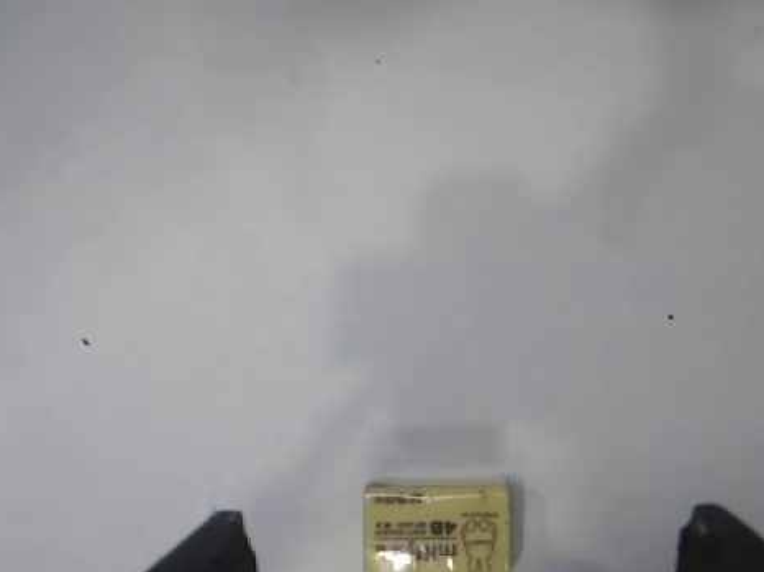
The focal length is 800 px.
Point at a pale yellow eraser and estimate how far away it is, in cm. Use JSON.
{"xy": [430, 533], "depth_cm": 17.3}
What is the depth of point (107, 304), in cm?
19.1
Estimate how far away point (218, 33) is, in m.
0.190
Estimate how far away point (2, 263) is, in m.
0.193
